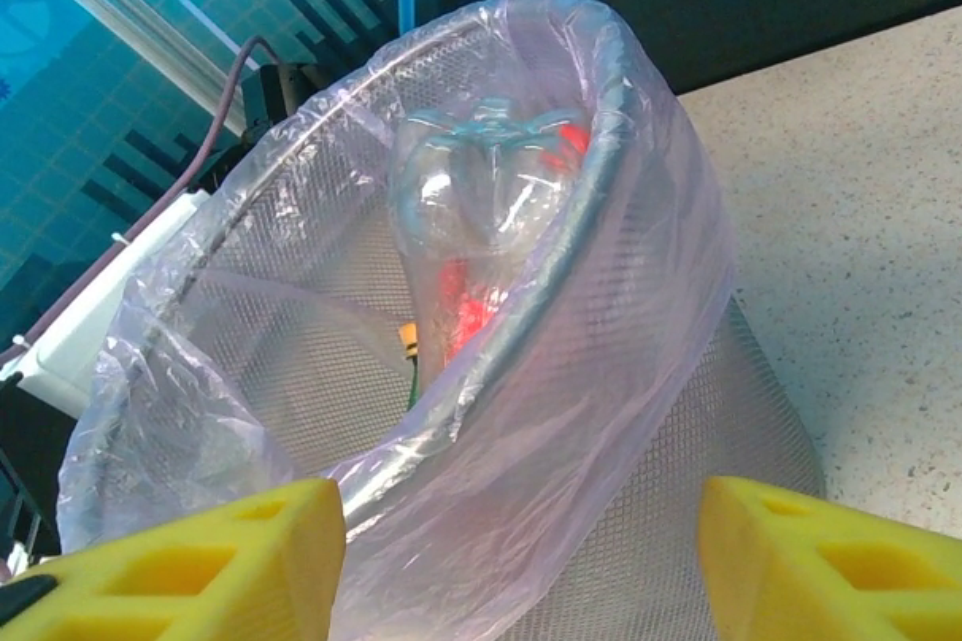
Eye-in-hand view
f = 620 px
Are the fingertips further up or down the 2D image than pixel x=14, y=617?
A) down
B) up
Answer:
B
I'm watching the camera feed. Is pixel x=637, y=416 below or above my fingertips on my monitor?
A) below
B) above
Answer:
B
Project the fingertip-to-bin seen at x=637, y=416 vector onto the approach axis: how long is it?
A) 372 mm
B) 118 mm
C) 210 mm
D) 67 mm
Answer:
D
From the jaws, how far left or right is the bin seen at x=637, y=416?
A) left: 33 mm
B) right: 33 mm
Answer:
B
